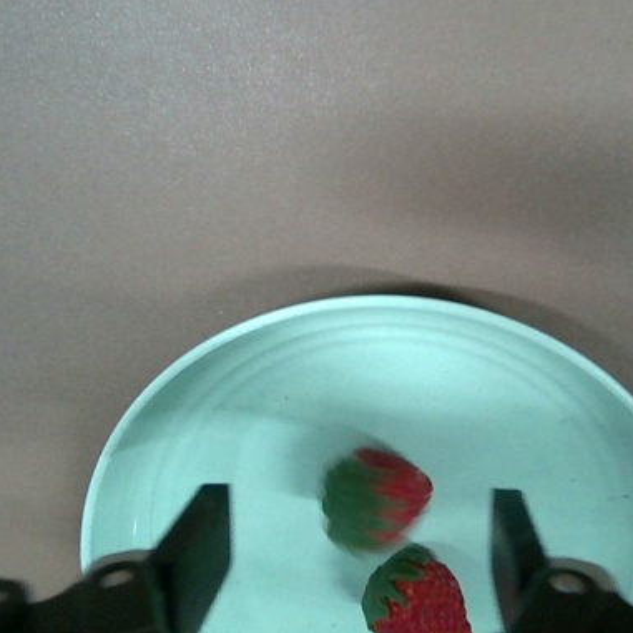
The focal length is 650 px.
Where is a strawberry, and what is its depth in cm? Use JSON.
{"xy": [412, 597], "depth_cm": 20.2}
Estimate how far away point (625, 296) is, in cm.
20.1
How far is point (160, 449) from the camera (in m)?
0.206
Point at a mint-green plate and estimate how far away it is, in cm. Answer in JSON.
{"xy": [485, 401], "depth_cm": 20.5}
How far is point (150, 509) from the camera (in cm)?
21.3
